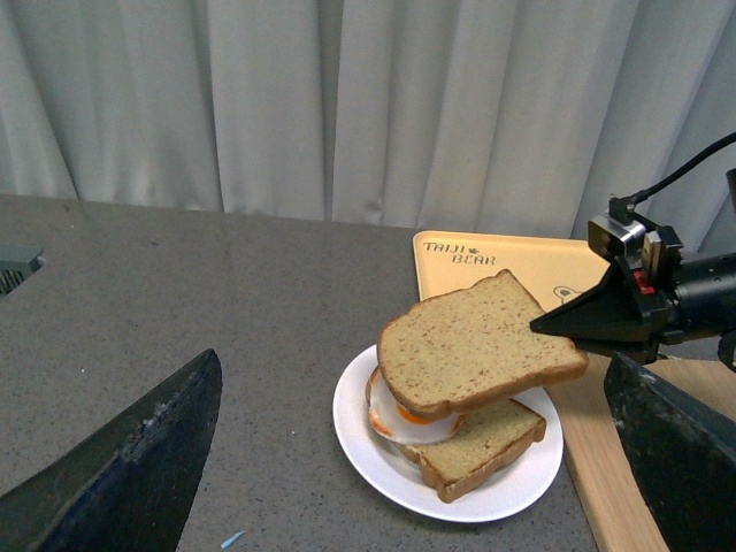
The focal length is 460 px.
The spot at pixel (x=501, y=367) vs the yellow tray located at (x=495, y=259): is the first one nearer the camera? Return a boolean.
True
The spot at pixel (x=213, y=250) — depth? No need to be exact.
Approx. 67 centimeters.
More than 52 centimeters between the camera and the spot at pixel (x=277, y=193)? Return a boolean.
True
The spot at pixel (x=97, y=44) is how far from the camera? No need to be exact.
Approx. 65 centimeters.
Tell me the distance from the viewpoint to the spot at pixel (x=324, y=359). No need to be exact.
Approx. 49 centimeters.
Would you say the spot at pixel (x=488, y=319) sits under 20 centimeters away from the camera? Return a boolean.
False
